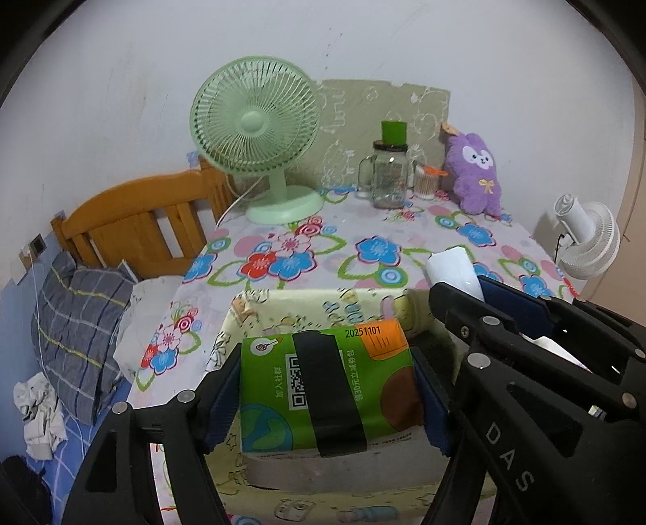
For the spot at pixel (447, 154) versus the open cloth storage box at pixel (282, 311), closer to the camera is the open cloth storage box at pixel (282, 311).
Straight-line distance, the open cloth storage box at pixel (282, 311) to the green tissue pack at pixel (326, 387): 11 cm.
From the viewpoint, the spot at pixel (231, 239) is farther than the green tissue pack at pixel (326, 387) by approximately 36 cm.
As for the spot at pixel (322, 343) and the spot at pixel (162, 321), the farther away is the spot at pixel (162, 321).
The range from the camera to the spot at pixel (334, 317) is 19 cm.
